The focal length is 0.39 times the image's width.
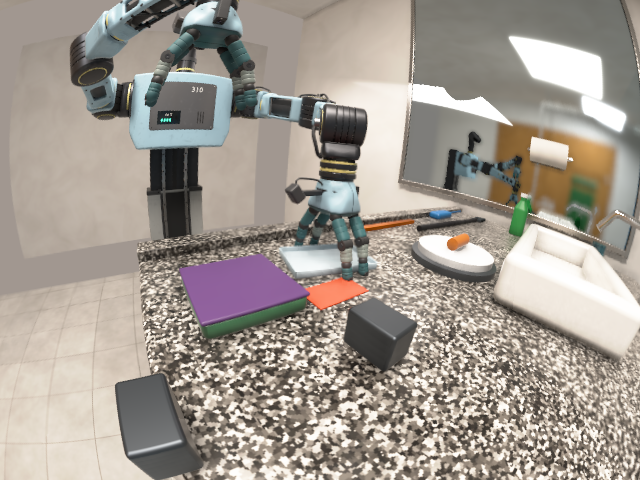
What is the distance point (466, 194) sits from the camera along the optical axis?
1.117 metres

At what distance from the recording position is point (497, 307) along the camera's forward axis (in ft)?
1.051

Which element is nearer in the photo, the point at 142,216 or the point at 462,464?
the point at 462,464

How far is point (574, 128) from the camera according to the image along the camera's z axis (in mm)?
602

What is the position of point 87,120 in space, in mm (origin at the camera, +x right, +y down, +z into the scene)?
(-2583, -1328, 1695)

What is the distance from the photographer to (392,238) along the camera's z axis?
60.9 cm

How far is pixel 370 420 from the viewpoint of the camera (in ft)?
0.518

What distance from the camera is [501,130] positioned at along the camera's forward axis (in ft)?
2.948

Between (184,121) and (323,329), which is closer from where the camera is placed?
(323,329)

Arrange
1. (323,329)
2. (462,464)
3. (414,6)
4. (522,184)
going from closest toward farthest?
(462,464) → (323,329) → (522,184) → (414,6)

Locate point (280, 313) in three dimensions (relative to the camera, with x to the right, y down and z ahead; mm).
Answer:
(-45, 83, 272)

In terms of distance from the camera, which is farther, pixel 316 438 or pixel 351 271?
pixel 351 271

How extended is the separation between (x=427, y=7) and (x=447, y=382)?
5.984ft

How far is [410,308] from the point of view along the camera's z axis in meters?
0.317

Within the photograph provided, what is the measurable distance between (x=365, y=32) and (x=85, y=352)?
9.290 feet

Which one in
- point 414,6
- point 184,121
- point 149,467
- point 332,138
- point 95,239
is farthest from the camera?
point 95,239

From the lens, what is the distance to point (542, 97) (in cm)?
68.4

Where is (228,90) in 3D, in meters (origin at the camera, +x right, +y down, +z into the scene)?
(-0.283, -0.463, 0.645)

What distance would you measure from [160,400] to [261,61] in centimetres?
371.5

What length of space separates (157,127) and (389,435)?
786 mm

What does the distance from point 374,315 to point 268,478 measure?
0.546ft

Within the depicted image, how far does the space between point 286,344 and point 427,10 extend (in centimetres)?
181.4

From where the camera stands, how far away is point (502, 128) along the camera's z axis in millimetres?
892
